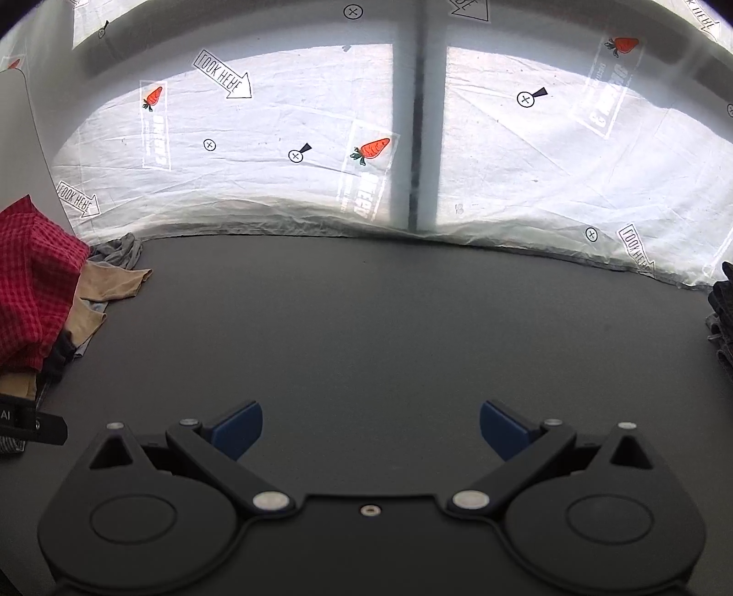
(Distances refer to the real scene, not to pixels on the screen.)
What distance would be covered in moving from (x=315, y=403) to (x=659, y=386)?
47.4cm

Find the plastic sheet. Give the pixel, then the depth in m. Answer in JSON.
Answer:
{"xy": [527, 161], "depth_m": 0.499}

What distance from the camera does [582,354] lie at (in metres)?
0.411

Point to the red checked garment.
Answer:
[32, 280]

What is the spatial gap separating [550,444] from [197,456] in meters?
0.088

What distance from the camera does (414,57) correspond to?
0.413 meters

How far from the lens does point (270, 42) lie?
16.25 inches

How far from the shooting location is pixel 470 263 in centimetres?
57.6

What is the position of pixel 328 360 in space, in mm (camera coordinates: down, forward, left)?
(51, 413, 56)

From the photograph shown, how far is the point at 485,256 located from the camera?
596mm

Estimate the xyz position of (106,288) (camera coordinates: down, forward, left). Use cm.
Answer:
(-6.0, 51.7, 52.6)

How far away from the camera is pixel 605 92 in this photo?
371 mm

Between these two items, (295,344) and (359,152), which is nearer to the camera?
(295,344)

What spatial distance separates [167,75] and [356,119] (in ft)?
1.347

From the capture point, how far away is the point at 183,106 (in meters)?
0.505

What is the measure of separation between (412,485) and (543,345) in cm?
26.5

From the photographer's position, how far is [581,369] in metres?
0.391

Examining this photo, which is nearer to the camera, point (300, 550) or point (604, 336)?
point (300, 550)
